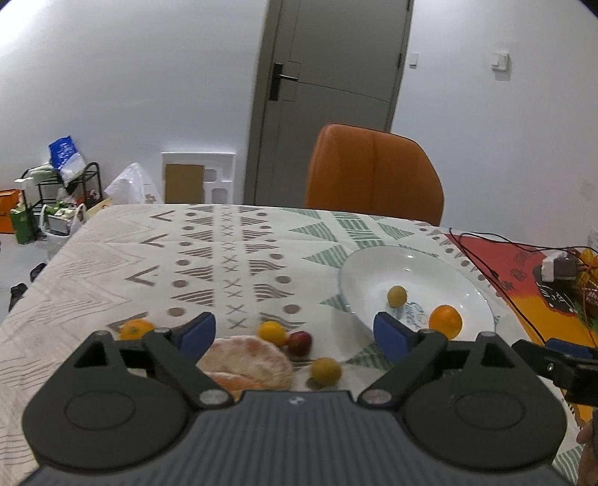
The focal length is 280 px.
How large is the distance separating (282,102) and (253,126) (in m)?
0.22

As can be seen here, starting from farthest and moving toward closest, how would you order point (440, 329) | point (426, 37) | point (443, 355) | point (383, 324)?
point (426, 37) > point (440, 329) > point (383, 324) > point (443, 355)

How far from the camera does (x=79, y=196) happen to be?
1.37 m

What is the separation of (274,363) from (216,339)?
0.06 m

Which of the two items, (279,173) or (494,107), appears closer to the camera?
(494,107)

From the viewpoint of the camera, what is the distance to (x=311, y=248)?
0.41 metres

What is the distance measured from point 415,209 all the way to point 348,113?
1.03m

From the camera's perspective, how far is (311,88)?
56.82 inches

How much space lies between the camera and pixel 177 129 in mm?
1441

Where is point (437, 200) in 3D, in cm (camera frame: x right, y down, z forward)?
(44.9, -15.4, 79.0)

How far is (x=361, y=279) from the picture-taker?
338 mm

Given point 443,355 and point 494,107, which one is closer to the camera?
point 443,355

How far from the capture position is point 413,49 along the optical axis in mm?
1277

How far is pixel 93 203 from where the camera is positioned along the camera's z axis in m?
1.42

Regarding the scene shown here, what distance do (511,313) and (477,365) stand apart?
36.7cm

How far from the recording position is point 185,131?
4.789ft

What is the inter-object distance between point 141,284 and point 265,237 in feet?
0.65

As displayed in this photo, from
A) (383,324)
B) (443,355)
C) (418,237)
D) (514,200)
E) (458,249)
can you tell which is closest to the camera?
(443,355)

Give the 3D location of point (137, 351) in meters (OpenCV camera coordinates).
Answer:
(-0.055, 0.036, 0.081)

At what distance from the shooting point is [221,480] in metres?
0.03

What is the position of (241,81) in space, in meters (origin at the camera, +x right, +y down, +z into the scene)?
(-0.311, -0.963, 1.362)

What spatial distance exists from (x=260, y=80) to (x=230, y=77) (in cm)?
17.9
